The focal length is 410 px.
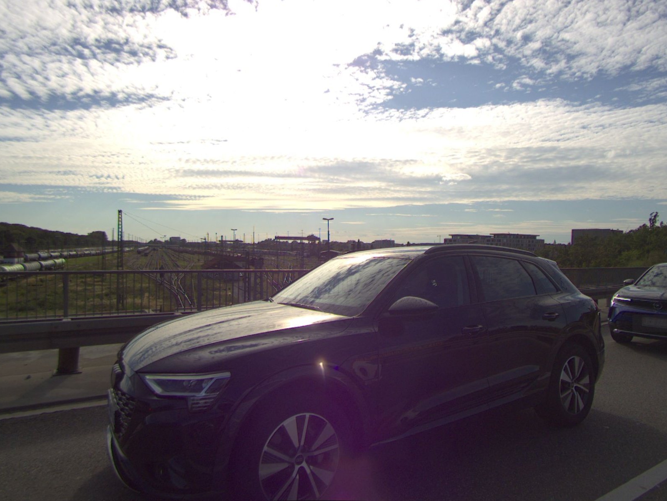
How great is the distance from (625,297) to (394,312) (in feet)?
21.9

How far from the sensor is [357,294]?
178 inches

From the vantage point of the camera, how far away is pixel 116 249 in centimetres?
5425

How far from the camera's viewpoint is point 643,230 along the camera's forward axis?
240ft

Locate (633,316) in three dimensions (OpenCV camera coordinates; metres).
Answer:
(4.89, 1.03, 6.89)

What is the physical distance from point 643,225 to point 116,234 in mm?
86227

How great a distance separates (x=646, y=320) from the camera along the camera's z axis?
285 inches

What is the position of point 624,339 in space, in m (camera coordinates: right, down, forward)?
(5.47, 1.60, 7.93)

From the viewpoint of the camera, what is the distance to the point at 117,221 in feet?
178

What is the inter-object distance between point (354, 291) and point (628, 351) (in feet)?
17.8

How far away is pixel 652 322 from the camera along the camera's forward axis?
22.0ft

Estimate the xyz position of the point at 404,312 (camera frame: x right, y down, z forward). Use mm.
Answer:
(461, 387, 2691)

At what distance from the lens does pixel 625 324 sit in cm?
749

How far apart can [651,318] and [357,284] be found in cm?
579

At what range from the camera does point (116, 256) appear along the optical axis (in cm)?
5433

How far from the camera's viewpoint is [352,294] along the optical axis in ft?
15.2

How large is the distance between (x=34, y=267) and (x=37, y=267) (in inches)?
5.5
